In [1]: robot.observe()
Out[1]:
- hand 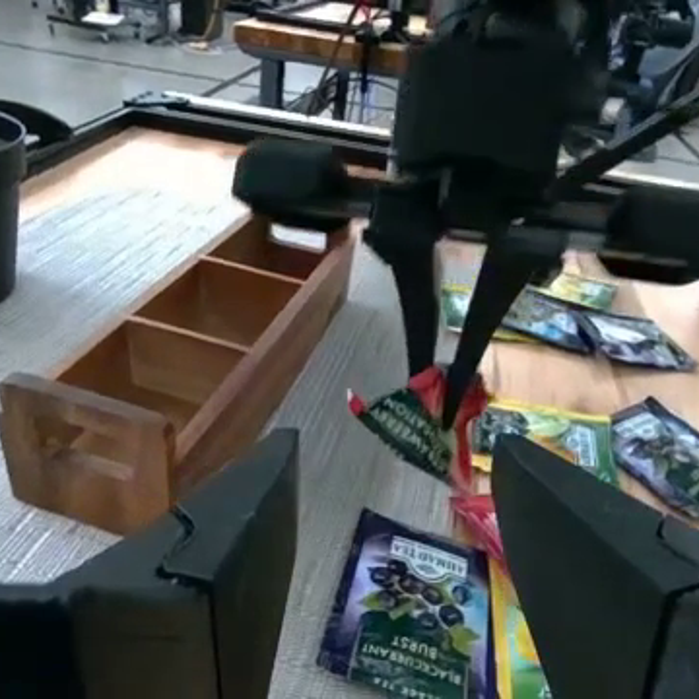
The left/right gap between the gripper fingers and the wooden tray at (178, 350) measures 9.6 centimeters left.
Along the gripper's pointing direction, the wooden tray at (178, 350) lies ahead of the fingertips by 19.2 centimeters.
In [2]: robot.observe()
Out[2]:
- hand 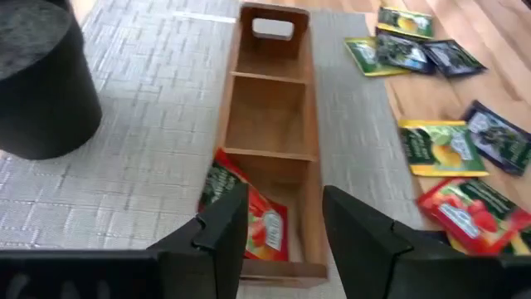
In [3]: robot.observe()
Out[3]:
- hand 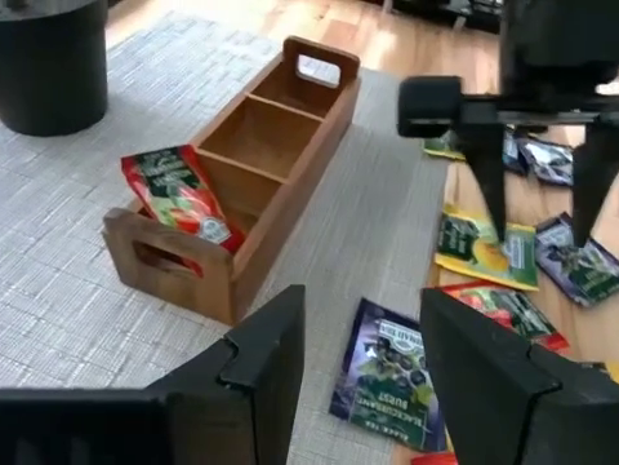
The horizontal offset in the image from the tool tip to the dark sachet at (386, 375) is 2.0 centimeters right.
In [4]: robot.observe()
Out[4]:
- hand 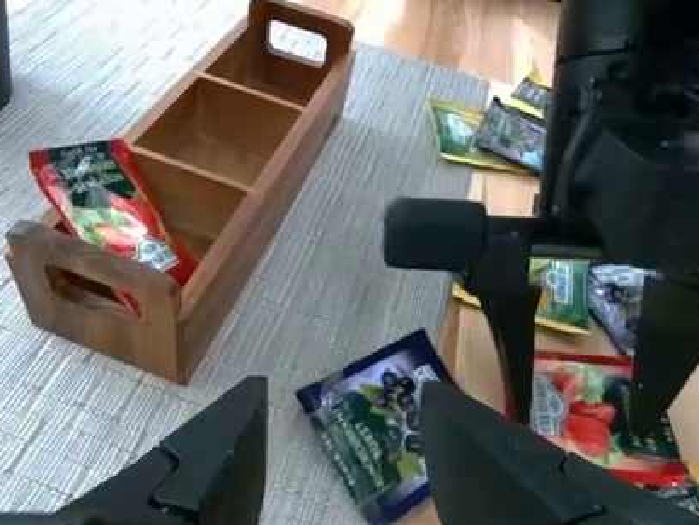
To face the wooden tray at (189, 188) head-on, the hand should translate 6.7 centimeters left and 2.0 centimeters up.
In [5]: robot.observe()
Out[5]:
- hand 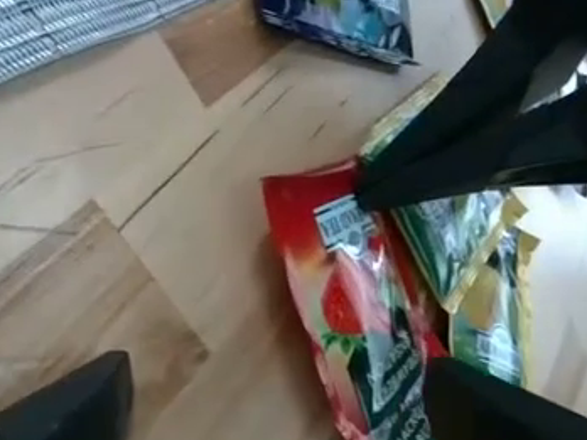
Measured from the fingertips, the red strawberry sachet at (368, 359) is 5.1 centimeters away.
